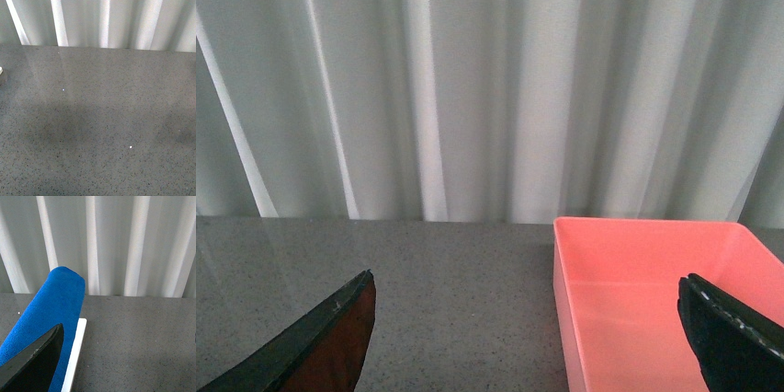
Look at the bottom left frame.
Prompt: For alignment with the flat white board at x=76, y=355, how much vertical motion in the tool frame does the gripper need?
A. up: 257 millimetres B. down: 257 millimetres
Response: B

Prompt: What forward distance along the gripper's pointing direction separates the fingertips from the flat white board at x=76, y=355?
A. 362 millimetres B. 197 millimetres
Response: B

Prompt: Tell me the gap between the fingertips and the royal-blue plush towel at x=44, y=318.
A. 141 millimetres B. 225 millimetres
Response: B

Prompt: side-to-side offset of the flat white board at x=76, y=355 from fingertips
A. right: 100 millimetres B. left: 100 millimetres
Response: B

